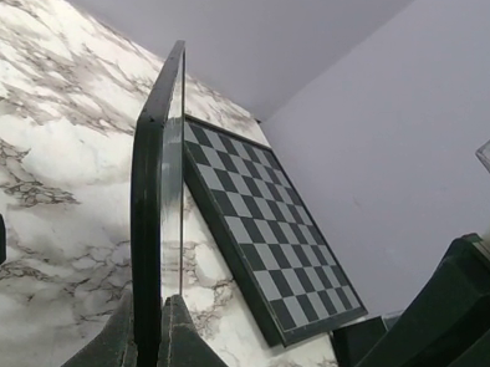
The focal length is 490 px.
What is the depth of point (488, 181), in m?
0.736
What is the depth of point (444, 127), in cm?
78.2
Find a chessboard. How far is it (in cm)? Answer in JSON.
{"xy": [299, 292], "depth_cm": 58.2}
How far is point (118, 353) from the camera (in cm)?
9.6
